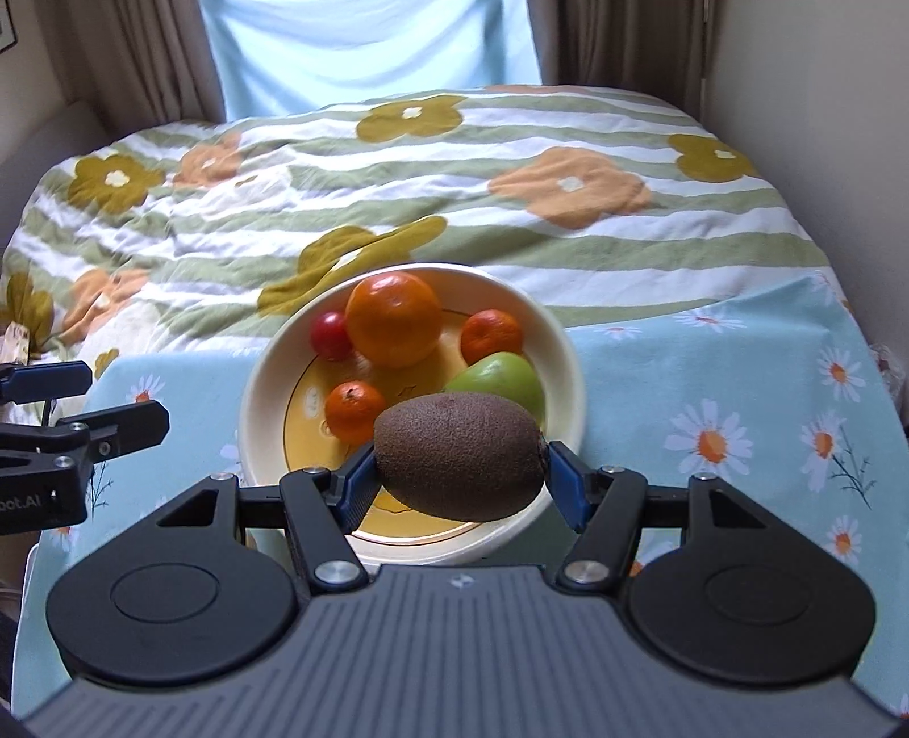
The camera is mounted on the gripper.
Tap the green apple on its side nearest the small red cherry tomato at (331,335). Does it scoot left or right as the camera sees it? Answer: Right.
If the small mandarin at (491,335) stays put and the small red cherry tomato at (331,335) is nudged sideways toward it, is the small red cherry tomato at (331,335) nudged left or right? Answer: Right.
With a gradient filter shading the upper part of the frame, which of the brown fuzzy oval kiwi or the small mandarin at (491,335) receives heavier shading? Answer: The small mandarin.
Which way should a virtual pan shift the view, left or right, so that the round cream bowl at (259,391) drifts toward the edge? Answer: Right.
A person stands in front of the camera, facing it. Which of their hands, left or right, is nearer to the round cream bowl at (259,391)? Answer: Right.
In a top-to-bottom list of what's in the photo, would the small red cherry tomato at (331,335) be placed after the brown fuzzy oval kiwi? Answer: No.
